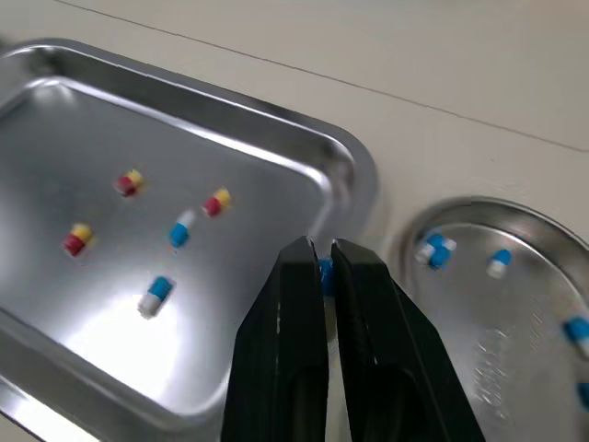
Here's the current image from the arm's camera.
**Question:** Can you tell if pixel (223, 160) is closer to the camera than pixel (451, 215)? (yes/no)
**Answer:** No

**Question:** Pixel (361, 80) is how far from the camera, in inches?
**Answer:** Looks like 11.8 in.

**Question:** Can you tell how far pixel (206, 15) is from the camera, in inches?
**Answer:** I'd estimate 14.0 in.

